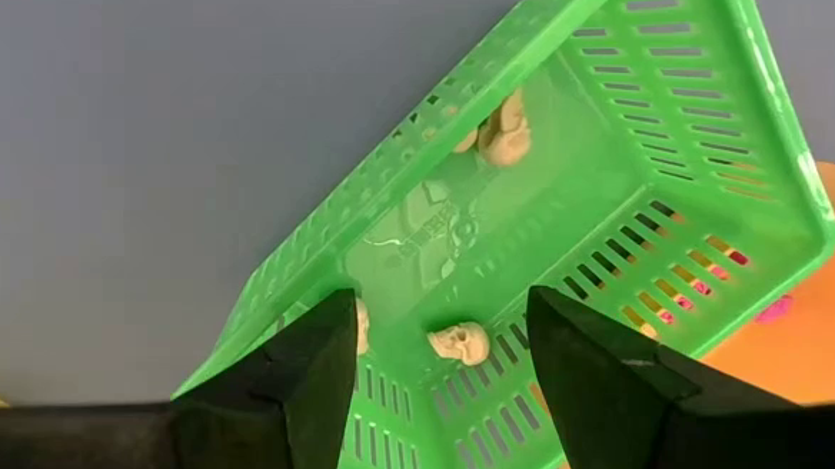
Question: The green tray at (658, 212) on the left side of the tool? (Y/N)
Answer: N

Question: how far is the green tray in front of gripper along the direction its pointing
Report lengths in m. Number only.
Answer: 0.063

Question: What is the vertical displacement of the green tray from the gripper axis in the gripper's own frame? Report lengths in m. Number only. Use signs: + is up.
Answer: 0.006

